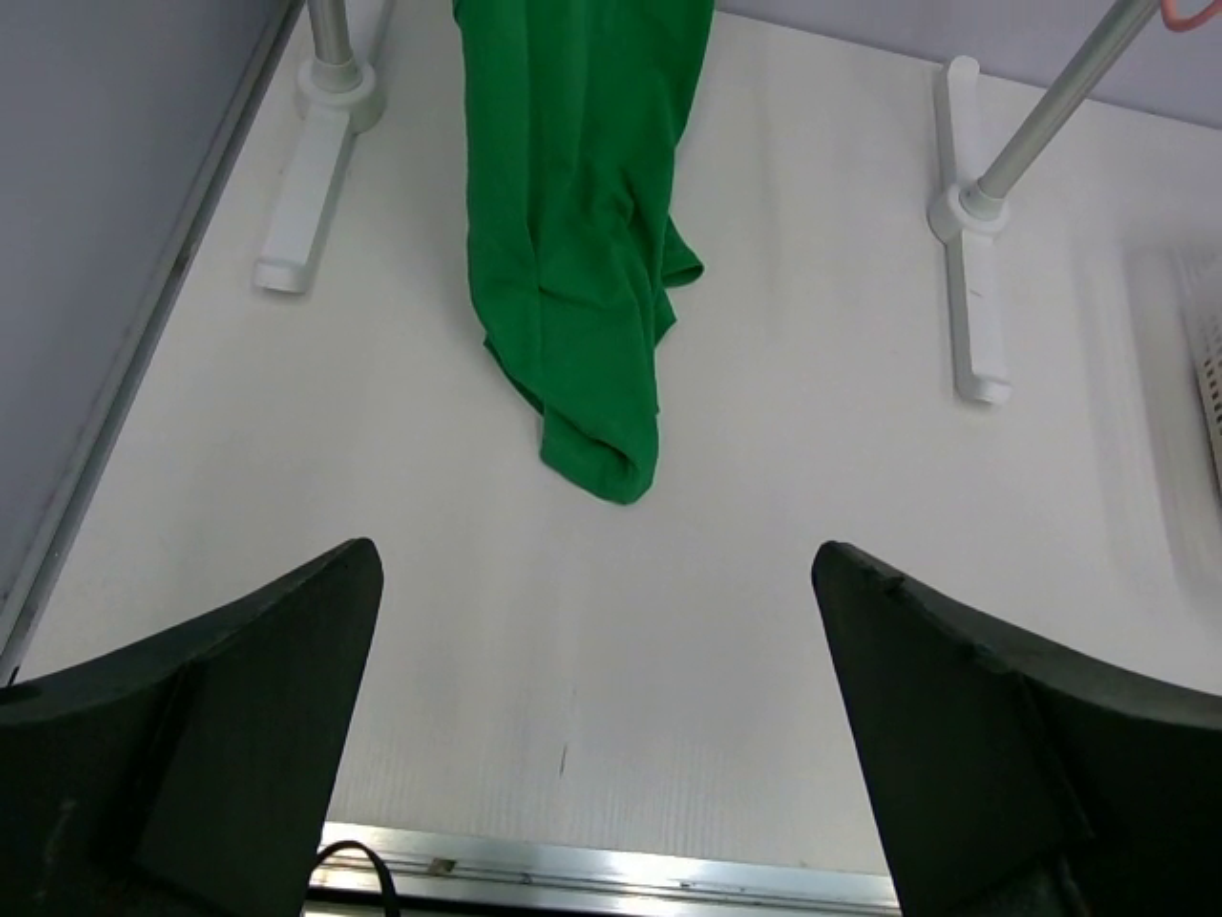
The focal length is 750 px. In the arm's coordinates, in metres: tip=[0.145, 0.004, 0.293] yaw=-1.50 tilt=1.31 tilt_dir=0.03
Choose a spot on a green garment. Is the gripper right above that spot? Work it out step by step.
Green garment: pixel (579, 85)
Where the gripper would land: (520, 718)
Error right in the picture ≈ 0.004 m
Error up in the picture ≈ 0.321 m
Picture right, in the arm's axes = (cos(yaw), sin(yaw)) = (cos(-1.50), sin(-1.50)) = (0.071, -0.997)
Picture up, in the arm's axes = (-sin(yaw), cos(yaw)) = (0.997, 0.071)
Move = error right * picture right + error up * picture up = 0.004 * (0.071, -0.997) + 0.321 * (0.997, 0.071) = (0.320, 0.019) m
Goal = tip + move = (0.145, 0.004) + (0.320, 0.019) = (0.465, 0.023) m
Distance to move = sqrt(0.320^2 + 0.019^2) = 0.321 m
Lined up (within 0.02 m)? 0.321 >= 0.02, so no
